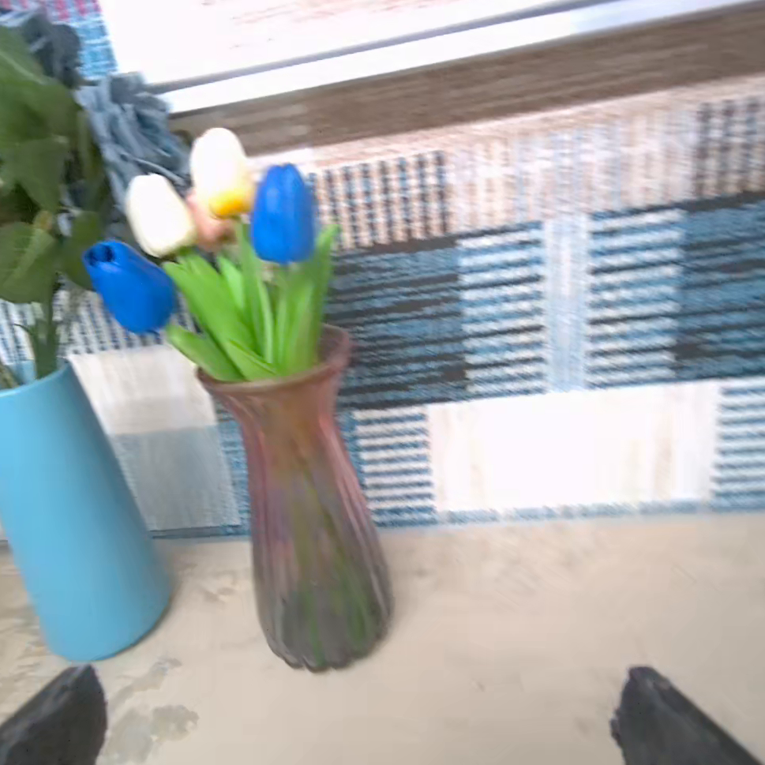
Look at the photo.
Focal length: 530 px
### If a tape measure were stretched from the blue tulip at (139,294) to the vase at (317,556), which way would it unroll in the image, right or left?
right

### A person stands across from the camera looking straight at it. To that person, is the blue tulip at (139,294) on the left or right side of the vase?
right

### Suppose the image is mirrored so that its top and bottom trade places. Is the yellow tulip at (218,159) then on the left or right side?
left

